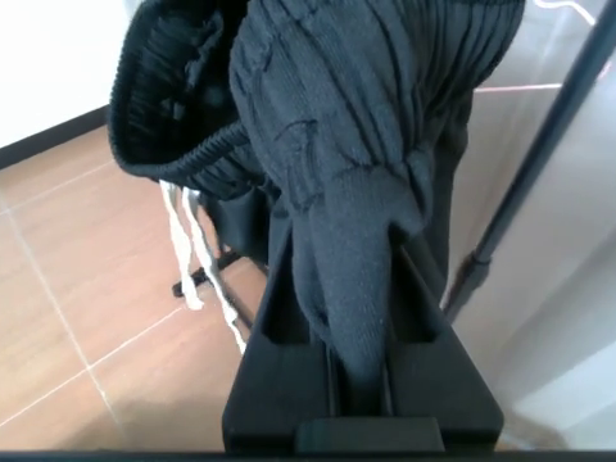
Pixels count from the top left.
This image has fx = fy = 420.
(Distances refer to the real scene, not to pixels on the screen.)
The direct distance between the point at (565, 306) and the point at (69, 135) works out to two hundred thirteen centimetres.
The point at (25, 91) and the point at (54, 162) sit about thirty-two centimetres from each other.
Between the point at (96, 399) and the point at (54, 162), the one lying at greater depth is the point at (54, 162).
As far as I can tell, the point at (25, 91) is one hundred seventy-eight centimetres from the camera.
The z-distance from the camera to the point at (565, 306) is eighty-one centimetres.
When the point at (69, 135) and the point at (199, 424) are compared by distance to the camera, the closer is the point at (199, 424).
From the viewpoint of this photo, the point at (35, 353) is one hundred twenty-seven centimetres away.
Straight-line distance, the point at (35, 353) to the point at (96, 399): twenty-seven centimetres.
